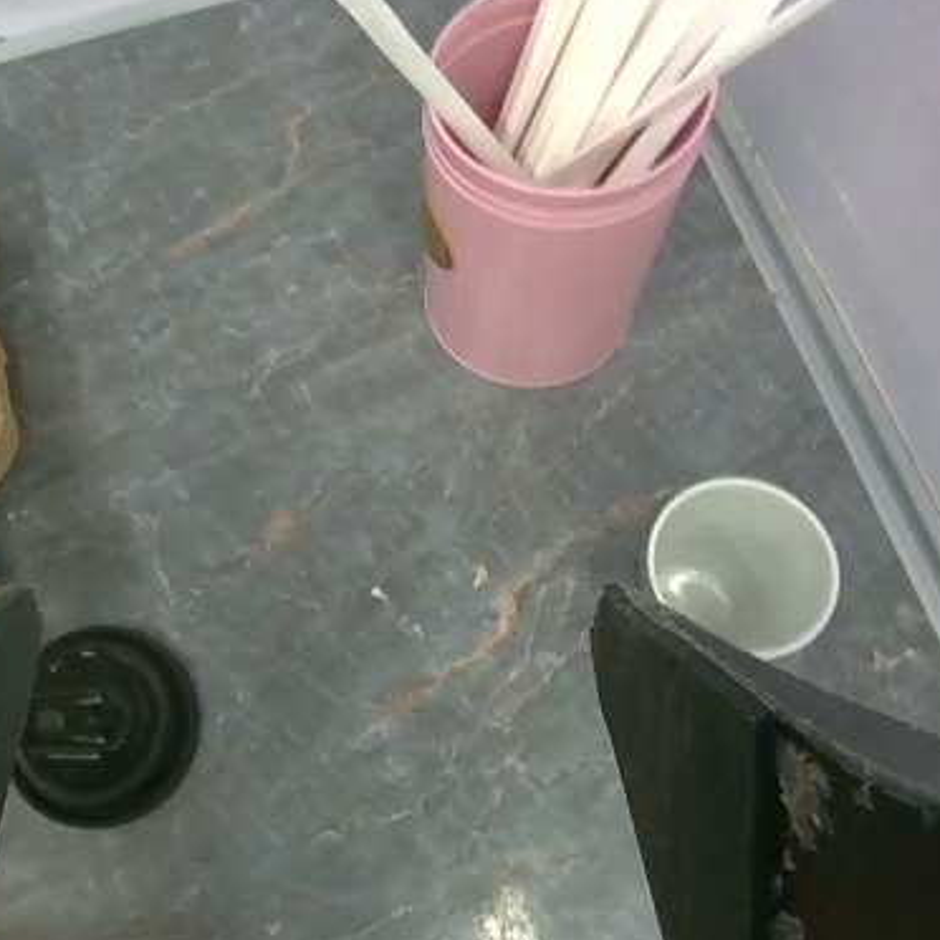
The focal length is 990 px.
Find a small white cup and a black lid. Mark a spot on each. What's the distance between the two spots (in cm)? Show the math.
Small white cup: pixel (739, 557), depth ~ 39.9 cm
Black lid: pixel (114, 721), depth ~ 43.0 cm
Offset across the image ~ 27.0 cm
Depth offset = 43.0 - 39.9 = 3.1 cm
Straight-line distance = sqrt(offset across the image**2 + depth offset**2) = sqrt(27.0**2 + 3.1**2) = 27.2 cm
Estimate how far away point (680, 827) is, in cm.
11.4
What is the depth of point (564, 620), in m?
0.448
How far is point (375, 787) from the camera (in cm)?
43.0
